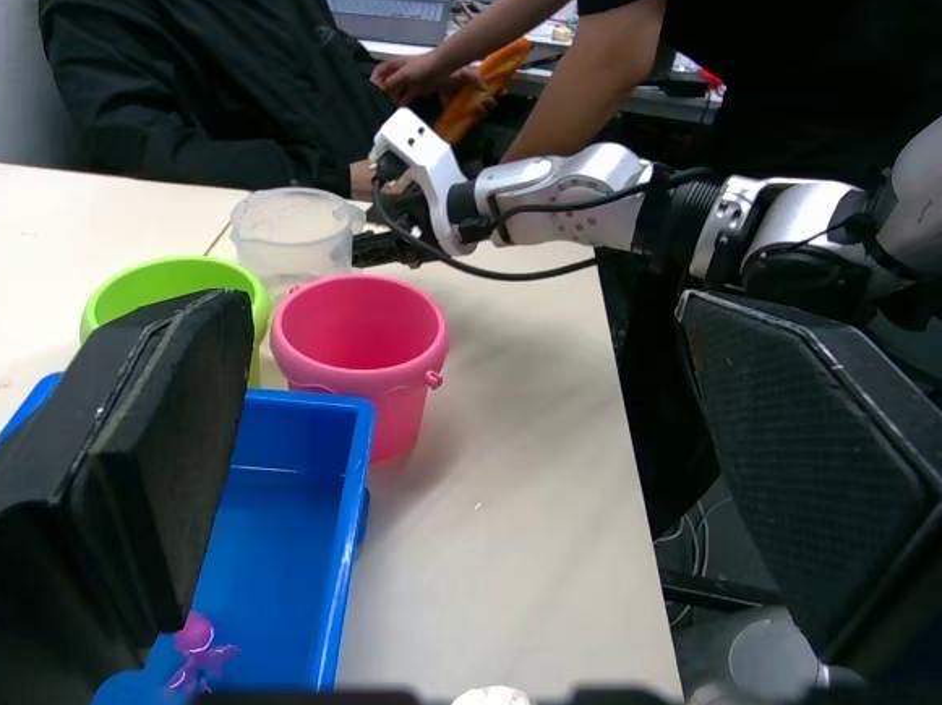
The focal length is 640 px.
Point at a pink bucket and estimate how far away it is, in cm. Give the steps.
Position in the image: (352, 336)
Edge pixels: (298, 288), (425, 400)
Apparent size = sqrt((425 - 298)^2 + (400 - 288)^2) = 169 px
True size: about 11.0 cm
Depth = focal length * true size / apparent size = 640 * 11.0 / 169 = 41.7 cm
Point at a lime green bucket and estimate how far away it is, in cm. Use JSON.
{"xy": [166, 279], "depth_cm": 43.2}
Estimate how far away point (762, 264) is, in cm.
34.9
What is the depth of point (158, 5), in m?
0.86
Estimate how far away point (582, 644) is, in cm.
32.2
